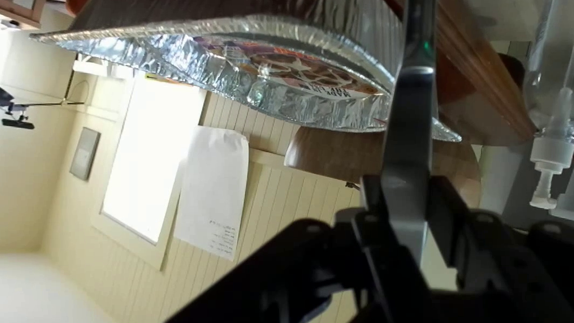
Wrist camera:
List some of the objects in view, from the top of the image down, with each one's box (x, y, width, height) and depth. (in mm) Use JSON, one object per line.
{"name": "window", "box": [94, 75, 111, 192], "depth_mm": 2894}
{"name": "white paper sheet", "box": [175, 126, 74, 134], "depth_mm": 2417}

